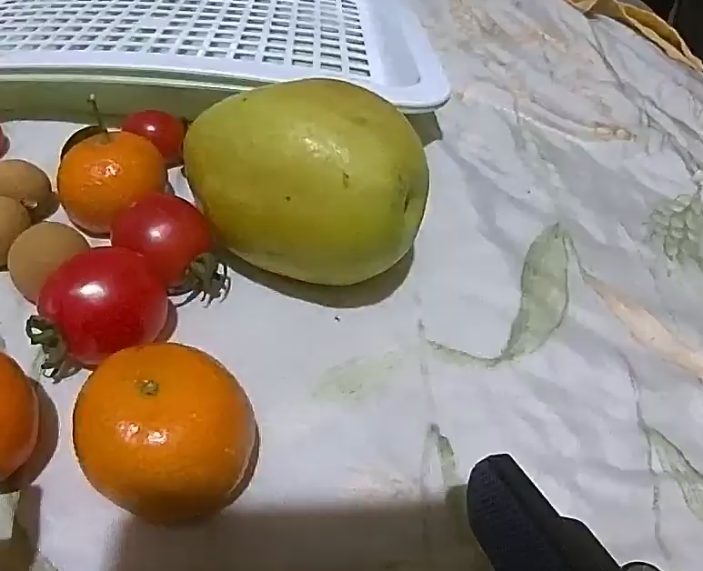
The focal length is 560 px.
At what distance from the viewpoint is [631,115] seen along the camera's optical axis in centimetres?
33.4

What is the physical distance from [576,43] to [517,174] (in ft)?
0.789

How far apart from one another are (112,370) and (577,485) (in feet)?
0.421

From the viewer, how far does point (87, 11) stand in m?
0.312

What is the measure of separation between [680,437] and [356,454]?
0.116m

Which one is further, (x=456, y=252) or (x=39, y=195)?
(x=456, y=252)

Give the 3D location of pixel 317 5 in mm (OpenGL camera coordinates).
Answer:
(-16, 202, -370)

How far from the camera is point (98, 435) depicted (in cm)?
10.5

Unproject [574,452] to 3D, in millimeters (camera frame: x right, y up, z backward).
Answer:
(68, -48, -153)

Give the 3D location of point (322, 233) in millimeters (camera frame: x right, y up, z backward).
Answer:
(-8, 14, -147)

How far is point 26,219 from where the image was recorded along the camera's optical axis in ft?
0.522

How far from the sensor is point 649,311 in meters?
0.203

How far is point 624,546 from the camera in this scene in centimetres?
13.4

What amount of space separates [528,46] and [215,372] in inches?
15.26

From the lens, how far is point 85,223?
174 mm

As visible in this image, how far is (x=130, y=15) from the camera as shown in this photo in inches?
12.31

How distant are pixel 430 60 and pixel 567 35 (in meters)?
0.233

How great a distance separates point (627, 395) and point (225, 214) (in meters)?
0.143

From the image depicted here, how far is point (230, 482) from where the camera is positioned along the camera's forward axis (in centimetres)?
11.3

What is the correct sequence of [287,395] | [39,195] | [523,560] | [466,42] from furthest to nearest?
1. [466,42]
2. [39,195]
3. [287,395]
4. [523,560]

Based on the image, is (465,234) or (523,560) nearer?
(523,560)

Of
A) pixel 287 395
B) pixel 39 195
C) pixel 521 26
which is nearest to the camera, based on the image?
pixel 287 395

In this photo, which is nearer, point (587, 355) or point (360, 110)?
point (360, 110)
